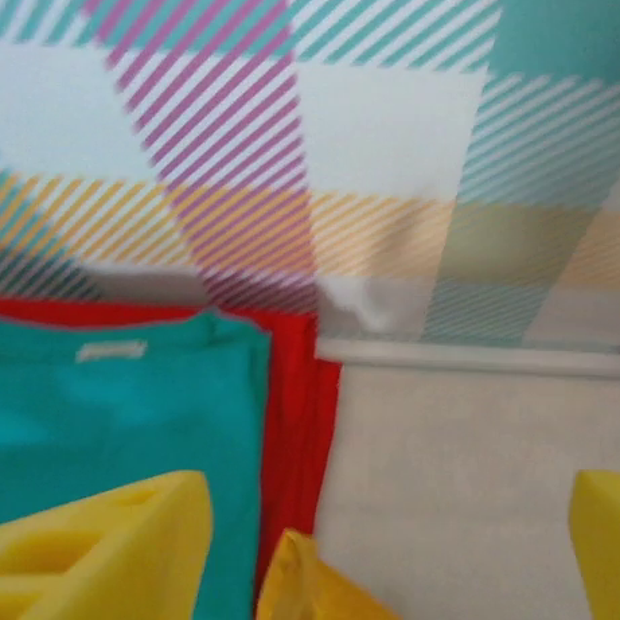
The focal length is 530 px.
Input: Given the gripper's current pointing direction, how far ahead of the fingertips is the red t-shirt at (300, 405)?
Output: around 24 cm
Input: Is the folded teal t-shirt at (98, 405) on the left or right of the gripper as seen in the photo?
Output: left
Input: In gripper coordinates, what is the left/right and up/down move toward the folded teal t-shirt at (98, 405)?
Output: left: 18 cm and down: 14 cm
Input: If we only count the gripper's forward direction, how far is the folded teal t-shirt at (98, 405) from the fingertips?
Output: around 21 cm
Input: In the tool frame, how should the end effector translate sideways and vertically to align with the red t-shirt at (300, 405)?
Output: left: 6 cm and down: 16 cm
